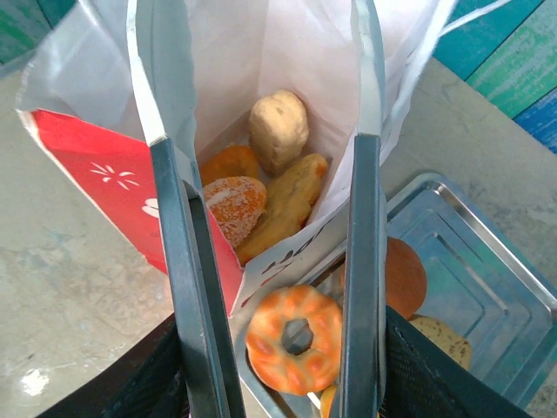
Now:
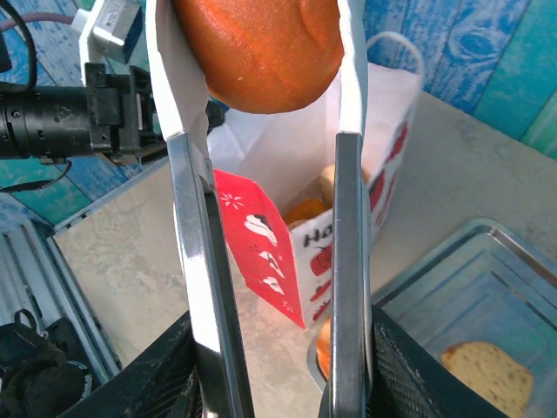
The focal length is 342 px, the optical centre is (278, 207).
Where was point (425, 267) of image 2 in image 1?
hidden
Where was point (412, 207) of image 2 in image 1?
hidden
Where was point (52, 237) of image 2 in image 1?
out of view
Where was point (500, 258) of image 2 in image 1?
[445, 218]
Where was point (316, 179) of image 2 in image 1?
[243, 117]
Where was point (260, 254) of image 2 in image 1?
hidden
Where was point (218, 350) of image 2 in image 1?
moved
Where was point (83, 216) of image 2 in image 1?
out of view
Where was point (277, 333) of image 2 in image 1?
hidden
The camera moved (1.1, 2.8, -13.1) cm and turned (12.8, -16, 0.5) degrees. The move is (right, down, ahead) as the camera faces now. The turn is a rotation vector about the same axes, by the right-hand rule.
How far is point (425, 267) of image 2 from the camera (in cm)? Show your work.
Match in image 1: hidden, so can't triangulate
Estimated depth: about 47.9 cm
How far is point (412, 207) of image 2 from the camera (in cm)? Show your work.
Match in image 1: hidden, so can't triangulate
Estimated depth: about 53.9 cm
